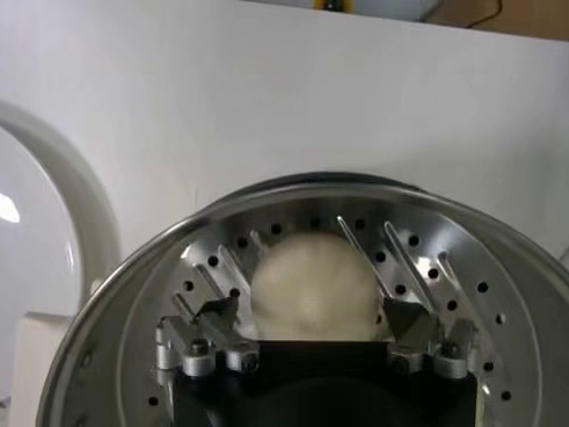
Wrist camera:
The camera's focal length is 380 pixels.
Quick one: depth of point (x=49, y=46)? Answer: 36.9 centimetres
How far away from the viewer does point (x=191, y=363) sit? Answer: 14.0 centimetres
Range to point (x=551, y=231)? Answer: 37.3 centimetres
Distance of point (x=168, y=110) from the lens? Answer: 37.4 centimetres
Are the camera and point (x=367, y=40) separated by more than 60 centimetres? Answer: no
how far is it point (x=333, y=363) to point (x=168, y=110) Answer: 30.4 centimetres
